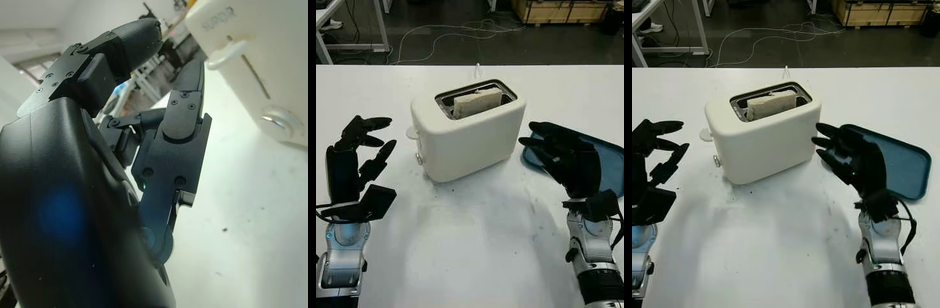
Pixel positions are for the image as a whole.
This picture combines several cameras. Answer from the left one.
**Question:** How far off is pixel [226, 60] from whoever took this picture, in mm? Number only.
**Answer:** 134

**Question:** Next: the round knob at [278, 119] or pixel [250, 104], which is closer to the camera?
**Answer:** round knob at [278, 119]

**Question:** Between pixel [227, 17] and pixel [210, 252], which is at greater depth?
**Answer:** pixel [210, 252]

**Question:** How far is pixel [276, 47] away from the round knob at [278, 119], in mm? Number only.
**Answer:** 61

**Question:** Let me know the depth of pixel [276, 47]. Give it in mm. Number only.
**Answer:** 124

**Question:** Find the distance between pixel [177, 280] and the camera. Give it in mm. Number only.
**Answer:** 195

**Question:** Give the depth of pixel [221, 104] relative to the camera. Give it in mm. Number only.
**Answer:** 357

**Question:** Estimate, in the real 3D scene, the distance from pixel [250, 104] to pixel [226, 60]. Give it in mm. Number only.
**Answer:** 73

